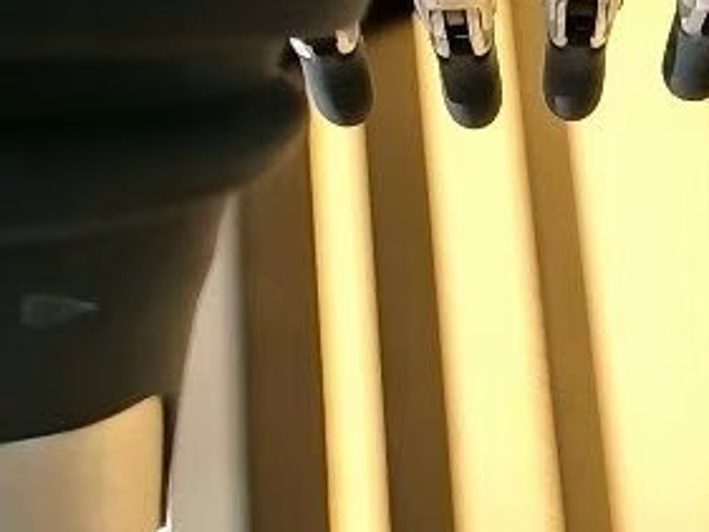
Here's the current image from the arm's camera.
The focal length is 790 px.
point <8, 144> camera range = 5 centimetres.
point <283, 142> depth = 7 centimetres.
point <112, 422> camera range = 7 centimetres.
